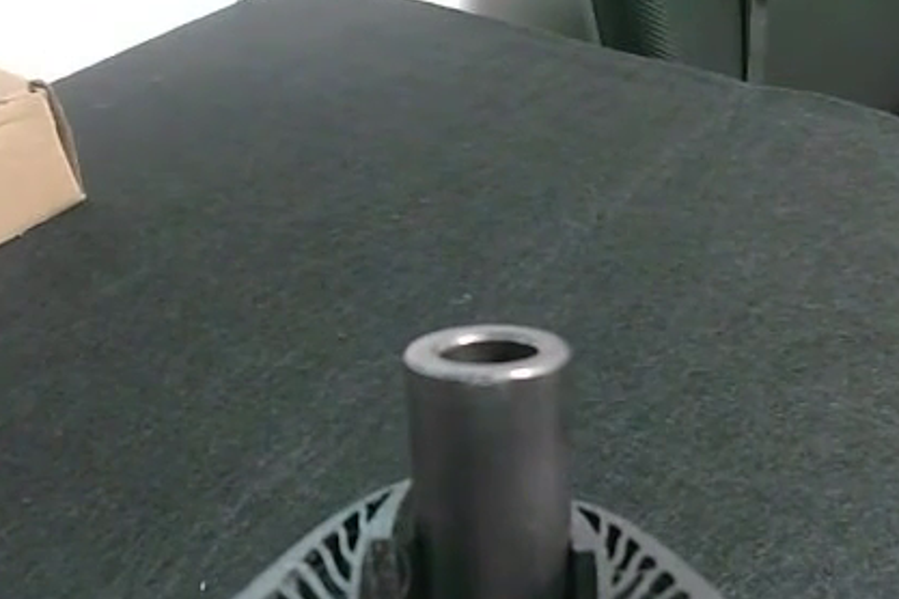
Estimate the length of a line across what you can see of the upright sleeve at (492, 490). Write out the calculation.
Actual size: about 2.0 cm
Opposite edges: (410, 490), (570, 490)
Size in pixels = 570 - 410 = 160 px
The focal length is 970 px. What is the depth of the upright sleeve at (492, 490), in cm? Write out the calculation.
Depth = focal length * actual size / size in pixels = 970 * 2.0 / 160 = 12.1 cm
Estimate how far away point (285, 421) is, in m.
0.299
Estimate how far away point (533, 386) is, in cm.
11.2
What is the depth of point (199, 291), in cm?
35.3
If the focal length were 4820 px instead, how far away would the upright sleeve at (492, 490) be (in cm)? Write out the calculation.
Depth = focal length * actual size / size in pixels = 4820 * 2.0 / 160 = 60.2 cm
